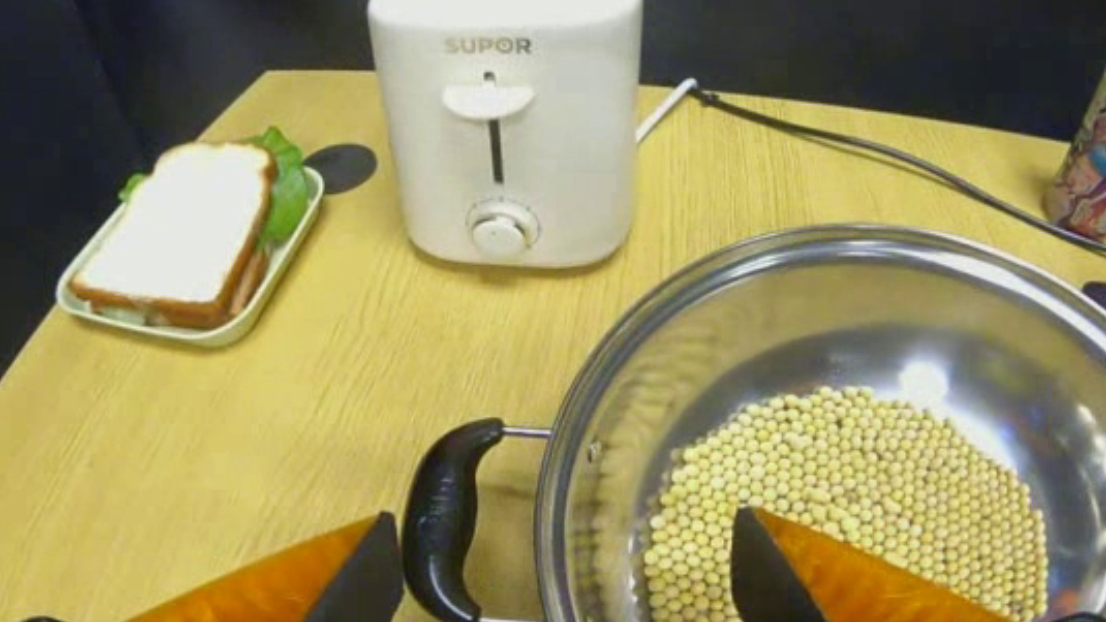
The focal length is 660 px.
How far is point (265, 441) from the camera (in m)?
0.250
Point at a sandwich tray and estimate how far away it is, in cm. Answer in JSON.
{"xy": [226, 331], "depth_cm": 27.5}
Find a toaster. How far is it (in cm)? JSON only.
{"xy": [511, 7], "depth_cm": 24.2}
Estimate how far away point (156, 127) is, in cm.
57.4
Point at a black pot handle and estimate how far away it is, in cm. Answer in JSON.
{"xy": [447, 476], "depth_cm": 17.9}
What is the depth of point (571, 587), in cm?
14.6
